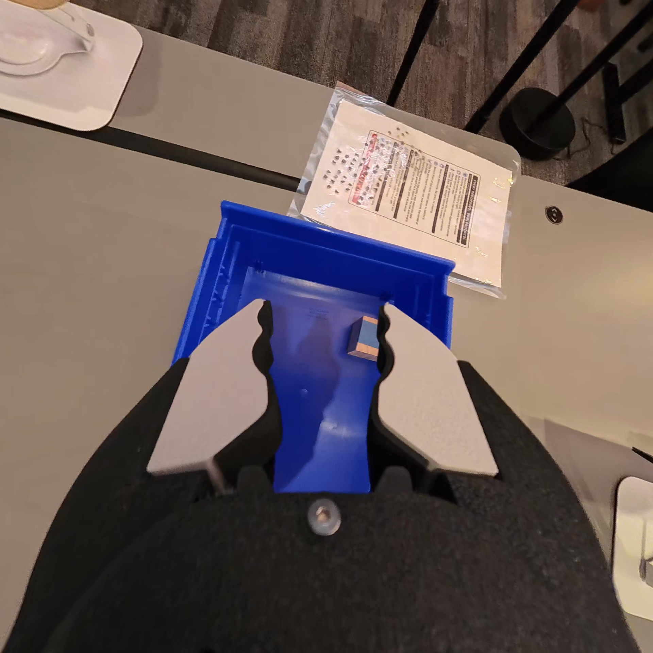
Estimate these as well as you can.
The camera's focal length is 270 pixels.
(1) I want to know how far point (202, 202) is from the camera. (in millimetres)
Solution: 327
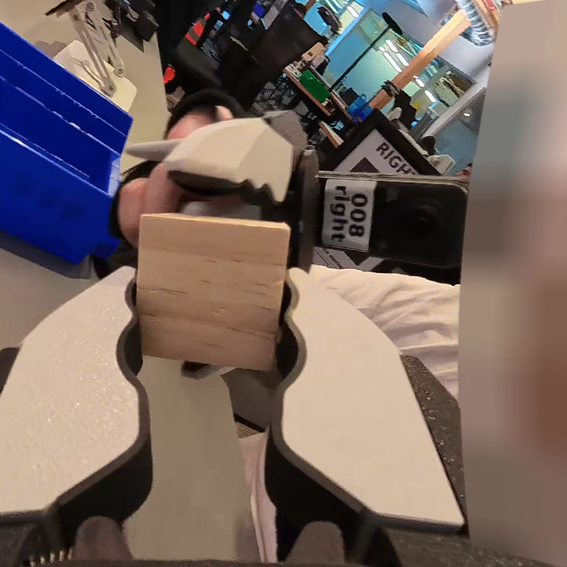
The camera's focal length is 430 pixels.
(2) I want to know how far point (30, 423) is from the camera. (in millimetres)
Solution: 68
